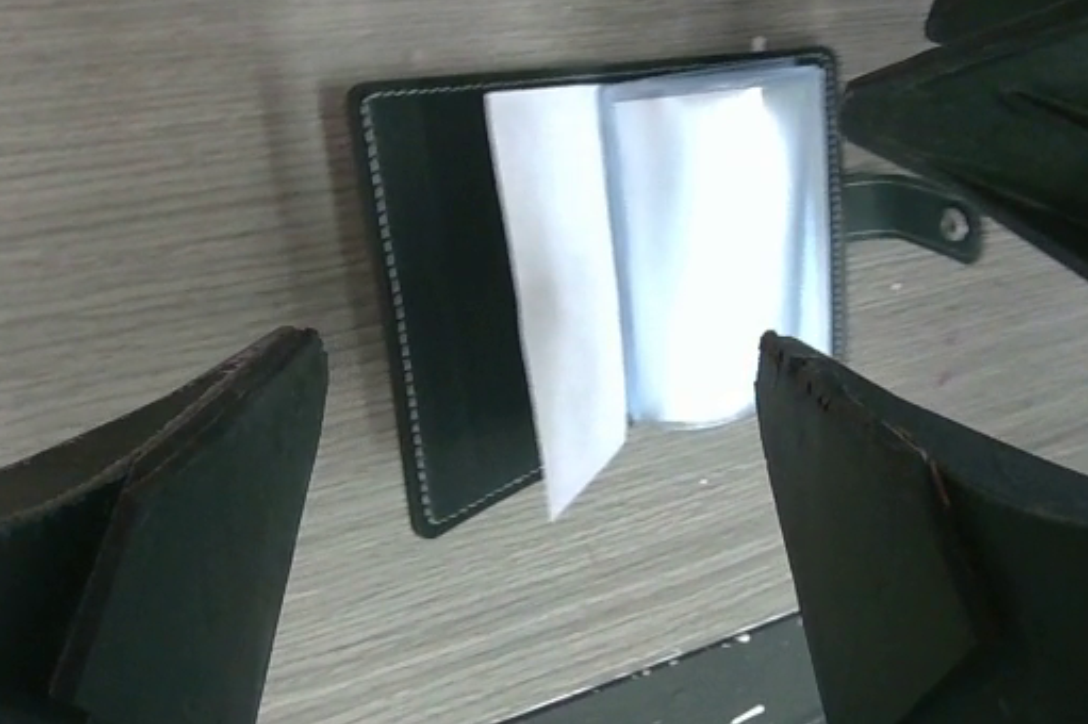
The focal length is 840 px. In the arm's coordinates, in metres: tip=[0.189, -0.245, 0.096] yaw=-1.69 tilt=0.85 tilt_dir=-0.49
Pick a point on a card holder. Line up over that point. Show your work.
Card holder: pixel (431, 196)
Going straight down, the gripper lands at: (465, 318)
Gap right in the image ~ -0.007 m
Gap up in the image ~ 0.028 m
Image right, in the arm's axes = (cos(yaw), sin(yaw)) = (cos(-1.69), sin(-1.69)) = (-0.119, -0.993)
Image up, in the arm's axes = (-sin(yaw), cos(yaw)) = (0.993, -0.119)
Move = gap right * image right + gap up * image up = -0.007 * (-0.119, -0.993) + 0.028 * (0.993, -0.119) = (0.029, 0.004) m
Target = tip + move = (0.189, -0.245) + (0.029, 0.004) = (0.218, -0.241) m
Distance to move = sqrt(0.029**2 + 0.004**2) = 0.029 m
Lined up to begin with (within 0.02 m)? 0.029 >= 0.02, so no
